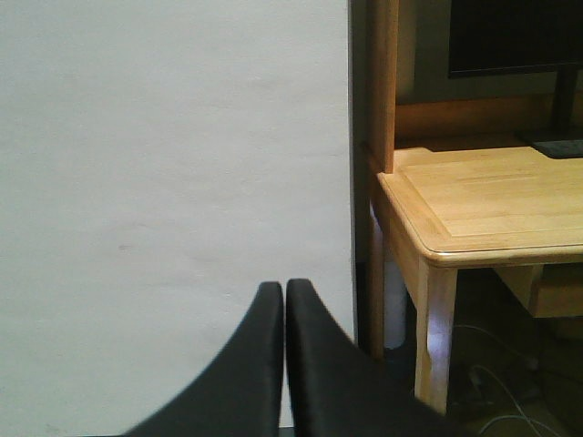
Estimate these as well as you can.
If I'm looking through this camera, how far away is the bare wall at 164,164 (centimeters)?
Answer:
82.7 cm
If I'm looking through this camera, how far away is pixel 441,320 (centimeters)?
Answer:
61.6 cm
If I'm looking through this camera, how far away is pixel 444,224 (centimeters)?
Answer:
63.1 cm
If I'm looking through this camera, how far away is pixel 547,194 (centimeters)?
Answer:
69.7 cm
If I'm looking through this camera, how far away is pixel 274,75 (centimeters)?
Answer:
76.8 cm
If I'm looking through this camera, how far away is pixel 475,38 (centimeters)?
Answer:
81.6 cm
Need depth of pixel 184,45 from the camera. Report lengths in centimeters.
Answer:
75.1 cm
